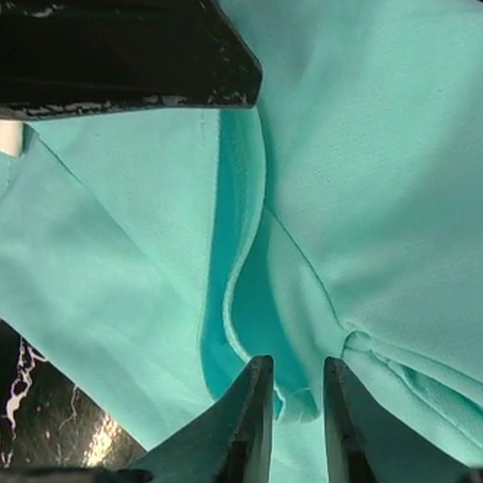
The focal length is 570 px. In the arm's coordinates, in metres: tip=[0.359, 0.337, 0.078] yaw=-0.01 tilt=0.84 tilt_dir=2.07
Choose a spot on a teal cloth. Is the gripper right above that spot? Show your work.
Teal cloth: at (463, 202)
Spot straight below the gripper: (360, 337)
Error right in the image ≈ 0.030 m
Error up in the image ≈ 0.043 m
Image right, in the arm's axes = (cos(yaw), sin(yaw)) = (cos(-0.01), sin(-0.01)) = (1.000, -0.010)
Image up, in the arm's axes = (-sin(yaw), cos(yaw)) = (0.010, 1.000)
Move = error right · image right + error up · image up = 0.030 · (1.000, -0.010) + 0.043 · (0.010, 1.000) = (0.030, 0.043) m
Goal = tip + move = (0.359, 0.337) + (0.030, 0.043) = (0.389, 0.380) m
Length of the move = √(0.030² + 0.043²) = 0.052 m
Lined up (within 0.02 m)? 0.052 ≥ 0.02, so no
